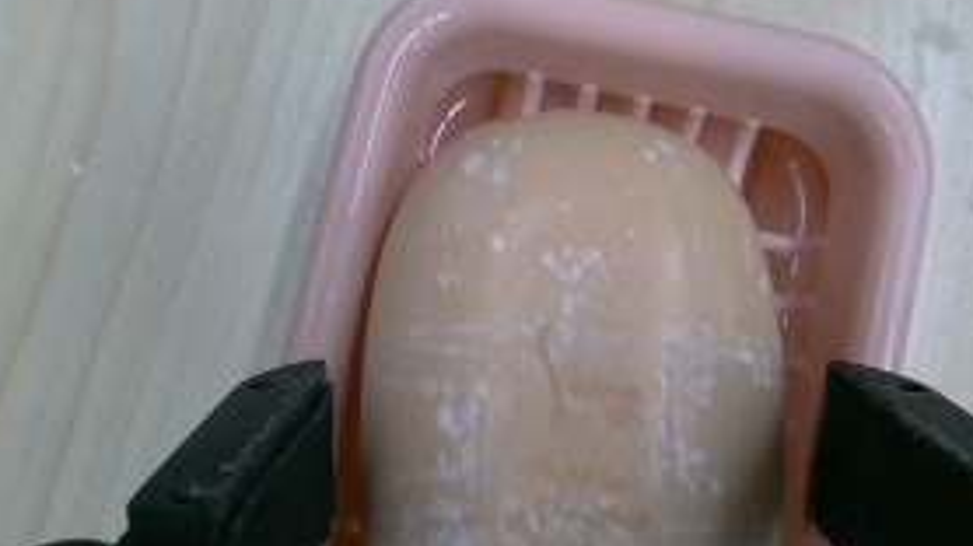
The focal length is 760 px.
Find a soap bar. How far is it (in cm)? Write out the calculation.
Location: (572, 407)
Edge pixels: (362, 444), (778, 444)
Span in the image = 778 - 362 = 416 px
Physical span ≈ 4.9 cm
Depth = focal length · physical span / span in the image = 760 · 4.9 / 416 = 9.0 cm
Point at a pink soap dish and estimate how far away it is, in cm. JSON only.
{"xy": [505, 43], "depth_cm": 12.1}
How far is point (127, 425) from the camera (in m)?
0.140
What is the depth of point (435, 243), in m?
0.089
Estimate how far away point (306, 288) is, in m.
0.106
